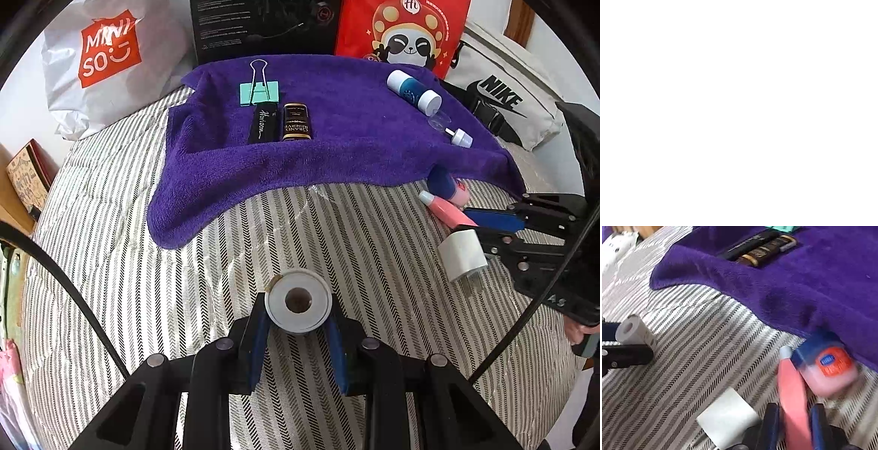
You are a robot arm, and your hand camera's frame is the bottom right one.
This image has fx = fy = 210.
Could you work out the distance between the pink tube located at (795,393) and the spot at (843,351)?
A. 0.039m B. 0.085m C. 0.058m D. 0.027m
A.
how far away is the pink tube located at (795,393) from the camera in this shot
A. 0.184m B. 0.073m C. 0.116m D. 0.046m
C.
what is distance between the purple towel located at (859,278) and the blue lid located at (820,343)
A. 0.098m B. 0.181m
A.
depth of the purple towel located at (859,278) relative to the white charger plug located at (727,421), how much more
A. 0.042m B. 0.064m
B.
